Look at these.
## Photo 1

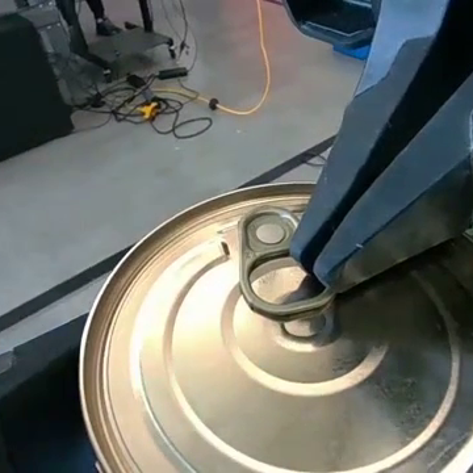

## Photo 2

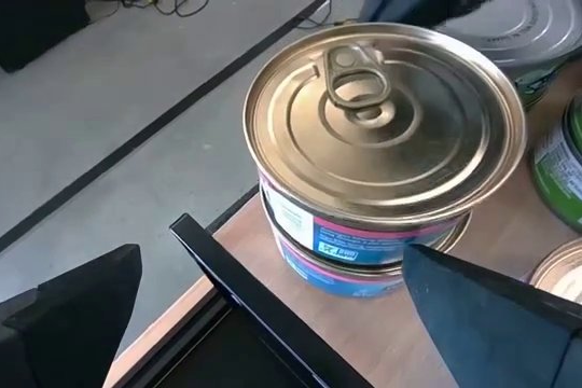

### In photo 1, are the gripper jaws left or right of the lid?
Left.

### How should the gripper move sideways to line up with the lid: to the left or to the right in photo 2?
Right.

